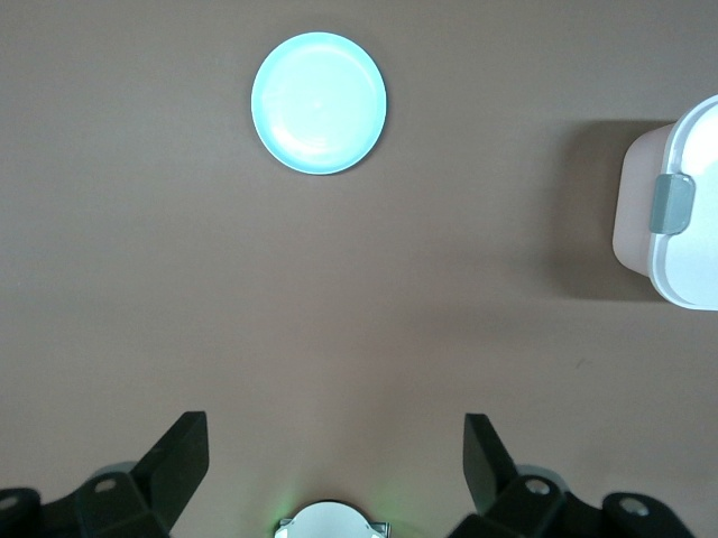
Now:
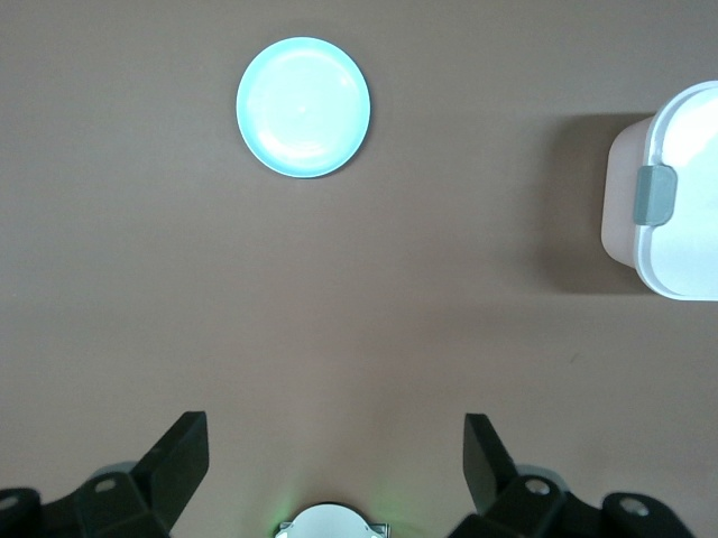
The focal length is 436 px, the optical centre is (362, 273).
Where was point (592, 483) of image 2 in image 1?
[593, 488]
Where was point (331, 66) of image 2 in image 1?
[348, 62]
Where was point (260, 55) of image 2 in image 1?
[278, 48]
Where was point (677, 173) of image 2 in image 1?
[695, 182]
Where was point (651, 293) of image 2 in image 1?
[663, 301]
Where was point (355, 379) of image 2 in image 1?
[360, 377]
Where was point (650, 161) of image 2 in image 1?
[668, 170]
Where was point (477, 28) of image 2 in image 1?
[496, 29]
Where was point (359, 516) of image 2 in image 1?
[360, 514]
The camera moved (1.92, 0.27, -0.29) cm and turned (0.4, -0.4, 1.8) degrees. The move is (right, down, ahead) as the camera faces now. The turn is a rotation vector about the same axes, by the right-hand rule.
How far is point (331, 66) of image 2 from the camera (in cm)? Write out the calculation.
Match in image 1: (348, 62)
Lens distortion: small
With the camera's turn undone = (348, 62) rotated by (-0.4, 0.4, -1.8) degrees = (345, 66)
Parallax in x = 345 − 331 = 14 px
Pixels from centre = 345 − 362 = -17 px
Depth = (focal length × move right − pixels from centre × move ahead) / parallax = (436 × 1.92 − (-17) × (-0.29)) / 14 = (837.12 − 4.93) / 14 = 832.19 / 14 = 59.4 cm
